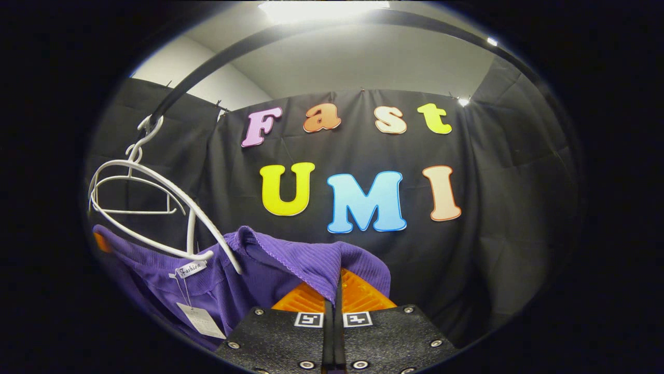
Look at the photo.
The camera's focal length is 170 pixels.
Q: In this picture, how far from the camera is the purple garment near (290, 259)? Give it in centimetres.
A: 10.5 cm
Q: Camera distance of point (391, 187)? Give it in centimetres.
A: 74.2 cm
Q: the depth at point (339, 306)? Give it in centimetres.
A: 7.6 cm
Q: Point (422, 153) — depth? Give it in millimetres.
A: 757 mm
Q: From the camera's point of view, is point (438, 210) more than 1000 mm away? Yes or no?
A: no
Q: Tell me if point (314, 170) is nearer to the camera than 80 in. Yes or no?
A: yes
